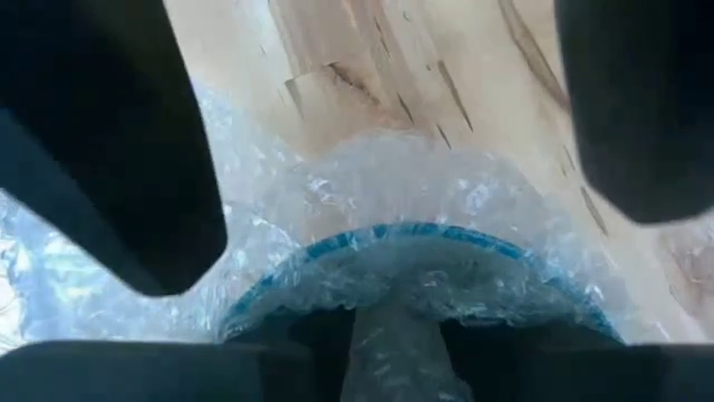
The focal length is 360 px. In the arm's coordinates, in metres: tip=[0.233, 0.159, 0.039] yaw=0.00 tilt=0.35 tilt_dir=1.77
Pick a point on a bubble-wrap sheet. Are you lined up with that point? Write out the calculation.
Bubble-wrap sheet: pixel (391, 184)
Going straight down, the gripper lands at: (393, 264)
Offset right in the image ≈ 0.000 m
Offset up in the image ≈ 0.025 m
Image right, in the arm's axes = (cos(yaw), sin(yaw)) = (cos(0.00), sin(0.00)) = (1.000, 0.000)
Image up, in the arm's axes = (-sin(yaw), cos(yaw)) = (0.000, 1.000)
Move = offset right * image right + offset up * image up = 0.000 * (1.000, 0.000) + 0.025 * (0.000, 1.000) = (0.000, 0.025) m
Goal = tip + move = (0.233, 0.159) + (0.000, 0.025) = (0.233, 0.184) m
Length of the move = sqrt(0.000^2 + 0.025^2) = 0.025 m
Lined up (within 0.02 m)? 0.025 >= 0.02, so no
